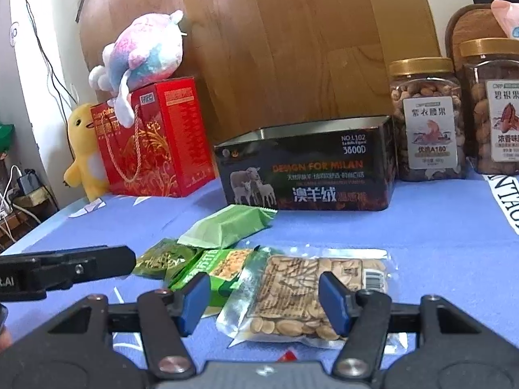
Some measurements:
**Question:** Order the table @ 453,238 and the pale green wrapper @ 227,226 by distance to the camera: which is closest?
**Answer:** the table

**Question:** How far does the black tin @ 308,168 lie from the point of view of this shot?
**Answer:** 0.318 m

